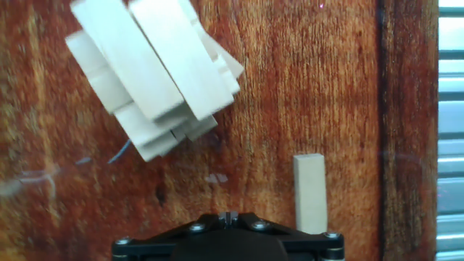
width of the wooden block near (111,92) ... 1.5 cm
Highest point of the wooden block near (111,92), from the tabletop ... 9.3 cm
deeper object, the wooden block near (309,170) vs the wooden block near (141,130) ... the wooden block near (309,170)
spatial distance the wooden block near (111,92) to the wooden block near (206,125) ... 7.6 cm
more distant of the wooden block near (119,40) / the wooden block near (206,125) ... the wooden block near (206,125)
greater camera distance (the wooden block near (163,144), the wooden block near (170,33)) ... the wooden block near (163,144)
